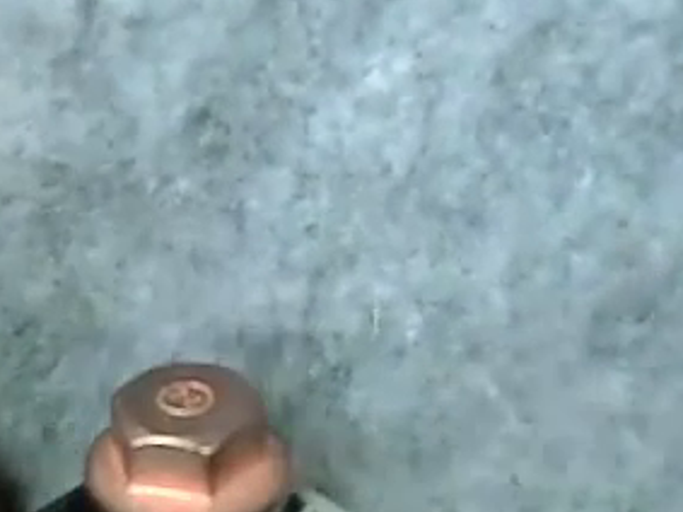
Camera-to-spot at (343, 435) range? Roughly is fine.
13 centimetres.
Can you tell how far the spot at (158, 201) is from the camera? Roughly is fine.
11 centimetres.
How far is it from the spot at (565, 266) over to the spot at (343, 435)? Roughly is fine.
3 centimetres.
Find the depth of the spot at (594, 206). Roughly is fine.
12 centimetres.
the depth at the spot at (63, 505)? Roughly is fine.
11 centimetres.
Could you estimate how far the spot at (170, 10) is from the camera? Roughly is fine.
11 centimetres.
Give me the range from the camera to the spot at (503, 15). Roughly is fine.
11 centimetres.
